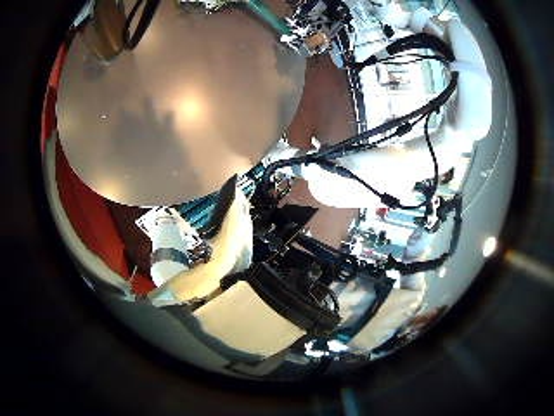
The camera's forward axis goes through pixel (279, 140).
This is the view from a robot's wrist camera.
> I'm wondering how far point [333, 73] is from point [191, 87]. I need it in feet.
8.3 feet
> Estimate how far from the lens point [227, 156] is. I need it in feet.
1.0 feet
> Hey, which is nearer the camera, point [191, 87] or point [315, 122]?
Point [191, 87]
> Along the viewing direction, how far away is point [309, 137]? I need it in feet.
5.7 feet
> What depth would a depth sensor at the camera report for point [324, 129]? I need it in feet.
6.5 feet
